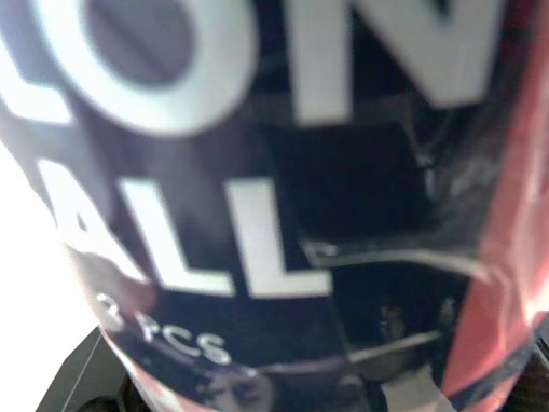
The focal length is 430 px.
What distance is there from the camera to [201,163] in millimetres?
37

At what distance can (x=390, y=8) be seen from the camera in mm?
31

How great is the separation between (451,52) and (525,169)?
15mm

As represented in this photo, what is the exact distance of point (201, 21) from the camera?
0.107 ft

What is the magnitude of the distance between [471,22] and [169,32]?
23 millimetres

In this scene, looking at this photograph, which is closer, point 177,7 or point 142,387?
point 177,7

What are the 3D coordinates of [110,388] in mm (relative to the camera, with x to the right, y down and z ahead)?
(-23, 25, 58)

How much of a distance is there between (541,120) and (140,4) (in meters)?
0.04

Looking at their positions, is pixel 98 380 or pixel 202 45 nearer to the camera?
pixel 202 45

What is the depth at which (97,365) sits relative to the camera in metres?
0.06

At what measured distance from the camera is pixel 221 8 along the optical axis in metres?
0.03

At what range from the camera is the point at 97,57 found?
0.114 feet

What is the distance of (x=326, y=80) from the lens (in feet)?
0.11

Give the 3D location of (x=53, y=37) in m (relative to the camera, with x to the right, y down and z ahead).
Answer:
(-0.018, -0.013, 0.035)

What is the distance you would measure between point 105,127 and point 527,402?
0.219ft

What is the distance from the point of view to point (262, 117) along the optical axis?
0.114 feet

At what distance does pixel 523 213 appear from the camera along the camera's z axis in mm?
42

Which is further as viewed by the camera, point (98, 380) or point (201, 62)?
point (98, 380)

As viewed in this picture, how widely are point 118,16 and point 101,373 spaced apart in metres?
0.05

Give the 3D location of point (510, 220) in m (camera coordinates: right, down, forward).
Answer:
(0.024, 0.001, 0.042)
